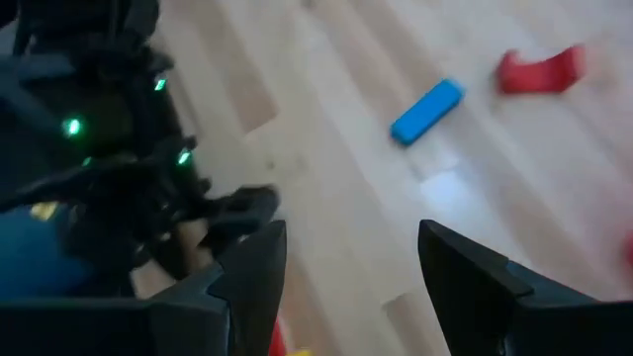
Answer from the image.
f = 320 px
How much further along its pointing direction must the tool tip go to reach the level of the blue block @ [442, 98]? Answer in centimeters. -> 22.1 centimeters.
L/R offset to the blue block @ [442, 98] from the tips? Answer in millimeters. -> Right 107 millimeters.
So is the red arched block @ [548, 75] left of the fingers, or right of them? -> Right.
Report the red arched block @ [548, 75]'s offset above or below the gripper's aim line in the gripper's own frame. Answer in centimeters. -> Up 4.2 centimeters.
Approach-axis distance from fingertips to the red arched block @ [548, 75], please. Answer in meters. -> 0.214 meters.
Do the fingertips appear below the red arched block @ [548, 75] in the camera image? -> Yes.
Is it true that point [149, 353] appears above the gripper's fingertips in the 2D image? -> No.
